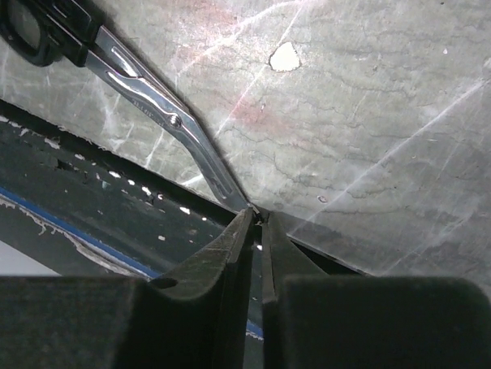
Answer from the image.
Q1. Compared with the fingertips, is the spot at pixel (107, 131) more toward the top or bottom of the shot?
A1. The spot at pixel (107, 131) is closer to the top edge than the fingertips.

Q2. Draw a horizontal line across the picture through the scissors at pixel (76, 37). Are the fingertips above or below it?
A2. In the picture, the fingertips are below the scissors at pixel (76, 37).

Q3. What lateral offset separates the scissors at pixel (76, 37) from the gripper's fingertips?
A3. Maybe 7.1 centimeters to the left.

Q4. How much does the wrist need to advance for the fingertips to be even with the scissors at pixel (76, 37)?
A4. 4.6 centimeters forward.

